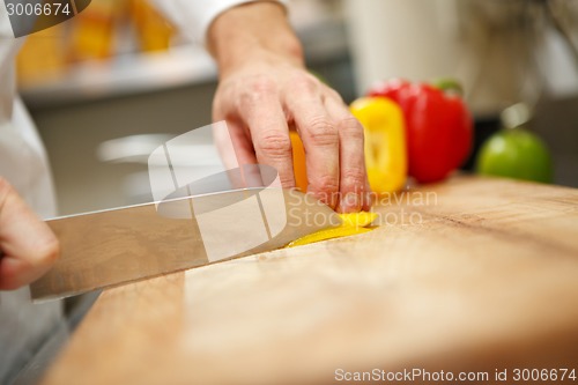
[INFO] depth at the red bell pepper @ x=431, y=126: 77.8 cm
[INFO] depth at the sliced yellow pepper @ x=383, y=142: 73.1 cm
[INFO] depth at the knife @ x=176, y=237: 50.6 cm
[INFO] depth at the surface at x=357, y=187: 55.4 cm
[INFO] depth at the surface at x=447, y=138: 78.3 cm
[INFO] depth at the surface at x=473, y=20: 110.0 cm
